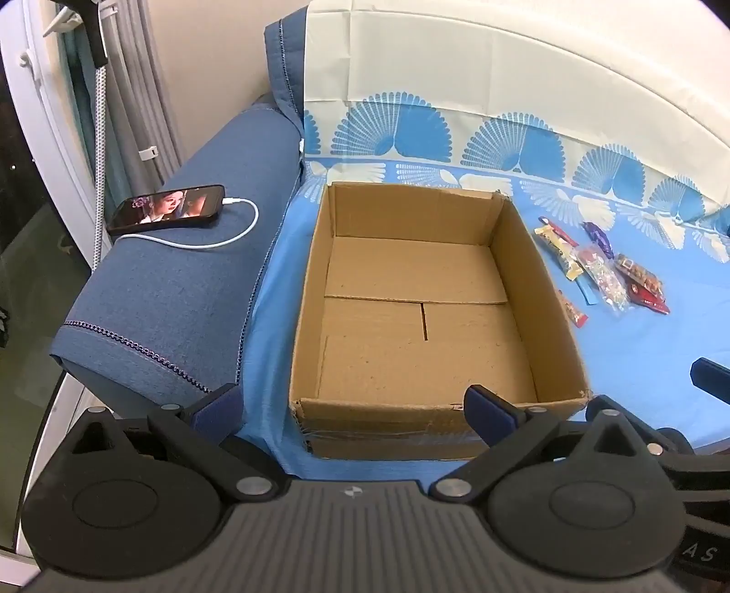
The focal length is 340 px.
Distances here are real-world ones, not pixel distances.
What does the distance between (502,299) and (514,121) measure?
0.473 meters

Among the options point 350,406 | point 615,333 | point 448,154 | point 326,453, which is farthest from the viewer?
point 448,154

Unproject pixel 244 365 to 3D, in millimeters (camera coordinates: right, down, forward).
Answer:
(-146, 79, 423)

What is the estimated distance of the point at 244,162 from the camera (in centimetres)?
50.4

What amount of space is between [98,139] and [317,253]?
608 mm

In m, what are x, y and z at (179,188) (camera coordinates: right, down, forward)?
(-0.262, -0.173, 0.433)

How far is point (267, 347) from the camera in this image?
444mm

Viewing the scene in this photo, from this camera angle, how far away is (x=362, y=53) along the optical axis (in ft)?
1.892

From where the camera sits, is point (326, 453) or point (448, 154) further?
point (448, 154)

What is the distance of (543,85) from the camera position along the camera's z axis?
56.5 centimetres

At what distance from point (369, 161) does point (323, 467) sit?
2.125 ft

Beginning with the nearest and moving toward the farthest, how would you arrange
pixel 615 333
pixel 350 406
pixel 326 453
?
pixel 350 406 < pixel 326 453 < pixel 615 333

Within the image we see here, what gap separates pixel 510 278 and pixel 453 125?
415 millimetres

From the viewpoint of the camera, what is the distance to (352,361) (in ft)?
1.321

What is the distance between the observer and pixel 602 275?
19.99 inches

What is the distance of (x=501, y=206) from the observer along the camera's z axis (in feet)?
1.571

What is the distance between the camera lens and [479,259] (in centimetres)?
52.3

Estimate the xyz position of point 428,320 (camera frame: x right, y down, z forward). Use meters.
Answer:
(0.097, 0.022, 0.447)

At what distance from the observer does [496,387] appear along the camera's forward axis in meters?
0.380

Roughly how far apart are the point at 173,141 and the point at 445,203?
0.910 metres

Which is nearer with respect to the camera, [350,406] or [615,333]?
[350,406]

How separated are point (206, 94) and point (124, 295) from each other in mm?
844

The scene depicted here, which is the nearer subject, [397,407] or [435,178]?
[397,407]
